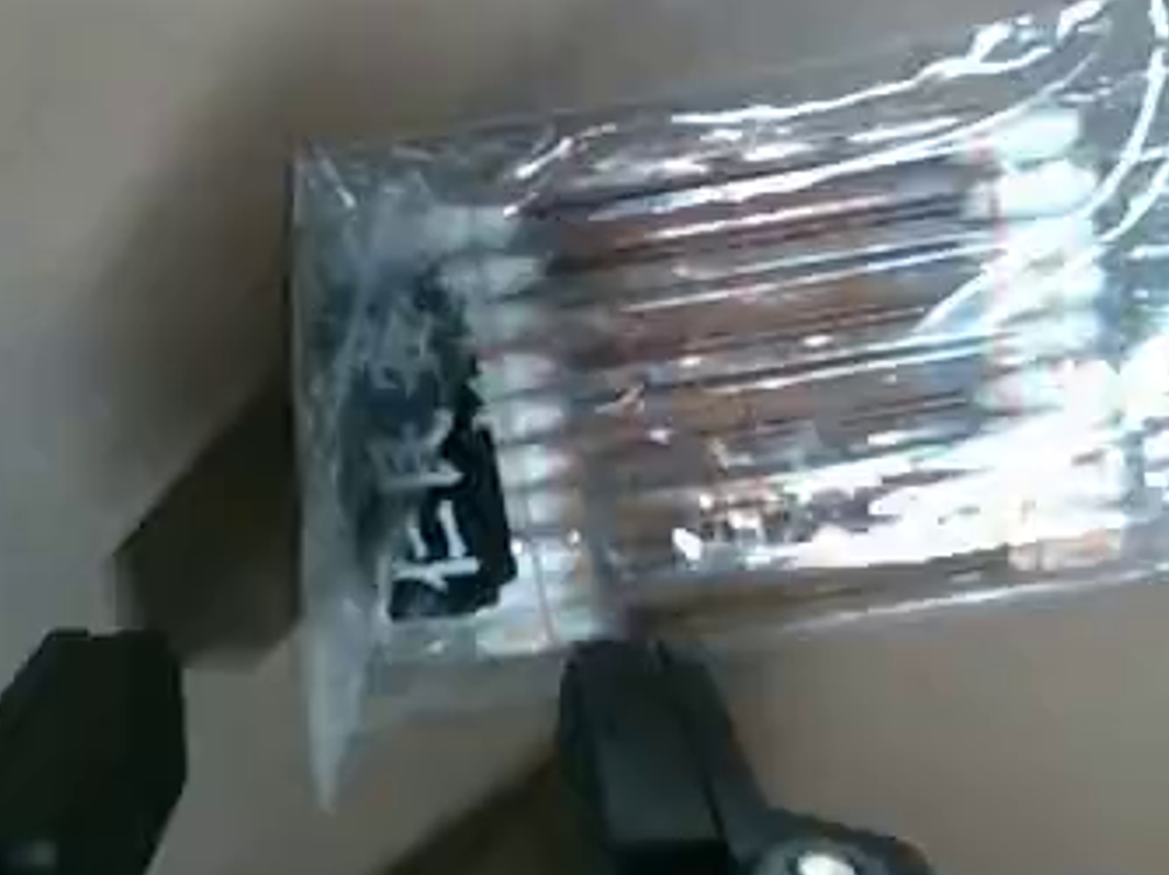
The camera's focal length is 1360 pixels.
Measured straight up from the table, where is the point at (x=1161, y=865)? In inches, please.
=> around 0.0 inches
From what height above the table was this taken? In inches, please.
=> around 6.1 inches
